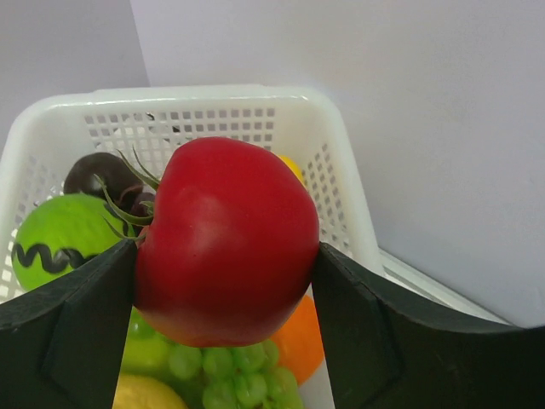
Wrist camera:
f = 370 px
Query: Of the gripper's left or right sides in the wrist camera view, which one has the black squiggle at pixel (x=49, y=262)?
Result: Left
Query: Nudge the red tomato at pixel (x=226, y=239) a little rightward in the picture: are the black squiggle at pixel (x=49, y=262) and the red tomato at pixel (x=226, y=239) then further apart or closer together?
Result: Further apart
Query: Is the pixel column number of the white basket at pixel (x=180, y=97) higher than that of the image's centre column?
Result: No
